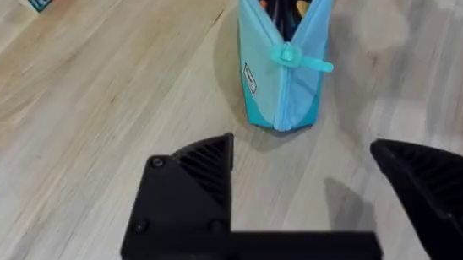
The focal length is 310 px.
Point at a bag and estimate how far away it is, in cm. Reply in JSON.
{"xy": [284, 67], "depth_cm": 27.8}
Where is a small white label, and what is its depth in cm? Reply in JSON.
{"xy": [252, 84], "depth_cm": 33.4}
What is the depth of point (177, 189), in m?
0.146
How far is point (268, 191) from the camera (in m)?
0.321
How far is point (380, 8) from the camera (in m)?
0.431
